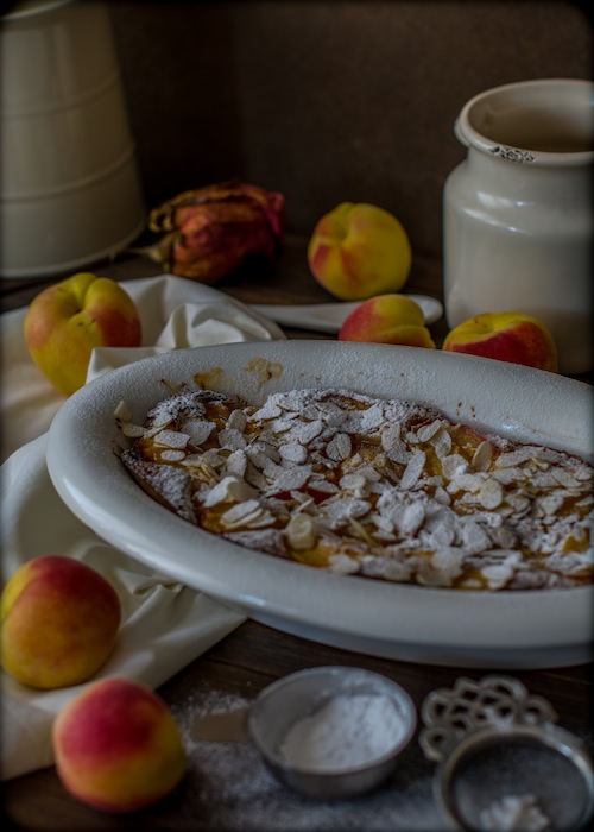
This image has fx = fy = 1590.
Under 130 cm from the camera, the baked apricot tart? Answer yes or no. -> yes
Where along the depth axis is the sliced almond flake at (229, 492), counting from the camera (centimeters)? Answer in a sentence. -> Seen from the camera, the sliced almond flake at (229, 492) lies at a depth of 67.9 cm.
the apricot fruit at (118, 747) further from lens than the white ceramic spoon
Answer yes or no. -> no
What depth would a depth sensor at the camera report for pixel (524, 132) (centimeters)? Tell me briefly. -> From the lens, pixel (524, 132) is about 86.2 cm away.
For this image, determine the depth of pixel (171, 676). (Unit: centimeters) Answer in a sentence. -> The estimated depth of pixel (171, 676) from the camera is 66.2 cm.
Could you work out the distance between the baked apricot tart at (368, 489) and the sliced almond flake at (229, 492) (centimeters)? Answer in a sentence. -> The actual distance between the baked apricot tart at (368, 489) and the sliced almond flake at (229, 492) is close to 6.1 cm.
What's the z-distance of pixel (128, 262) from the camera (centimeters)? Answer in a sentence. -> From where the picture was taken, pixel (128, 262) is about 105.2 cm away.
